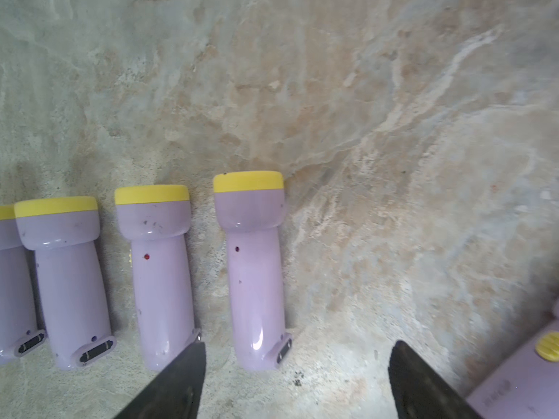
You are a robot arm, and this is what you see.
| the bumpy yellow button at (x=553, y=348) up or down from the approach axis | Down. |
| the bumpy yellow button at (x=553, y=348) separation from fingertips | 15.3 centimetres. |
